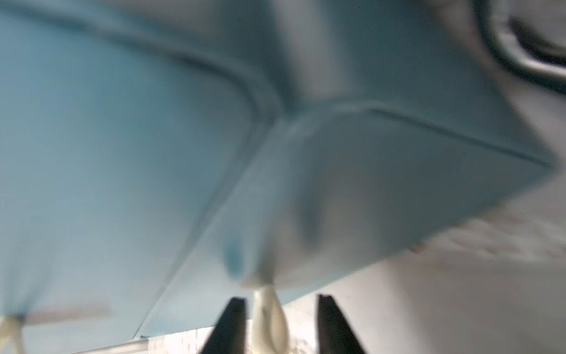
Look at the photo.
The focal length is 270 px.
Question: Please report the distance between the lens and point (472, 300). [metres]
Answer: 0.080

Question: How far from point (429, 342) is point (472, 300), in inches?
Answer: 0.8

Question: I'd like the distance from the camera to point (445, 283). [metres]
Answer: 0.087

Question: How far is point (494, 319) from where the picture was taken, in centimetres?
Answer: 7.5

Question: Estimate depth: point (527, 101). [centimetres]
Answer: 6.8

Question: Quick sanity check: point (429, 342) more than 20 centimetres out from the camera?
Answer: No

